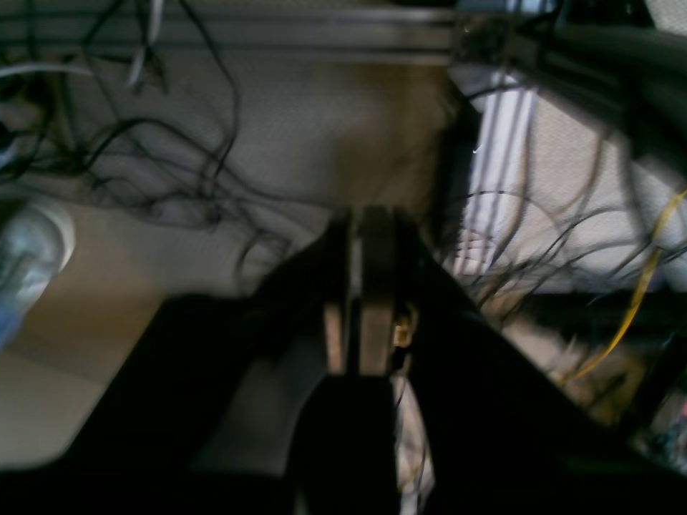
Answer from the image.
Query: Tell me how far into the scene point column 274, row 30 sits, measured from the camera. (in cm)
Result: about 50.1 cm
Query: What depth does the camera see point column 531, row 197 at, in cm?
Result: about 67.6 cm
Query: Checking: how far is point column 20, row 192 from my camera right now, in cm?
Result: about 73.9 cm
Query: I want to know how far point column 49, row 256 is from the camera. (in cm)
Result: about 75.3 cm
Query: Work out how far point column 542, row 218 is from point column 20, row 192. (in cm)
Result: about 95.9 cm
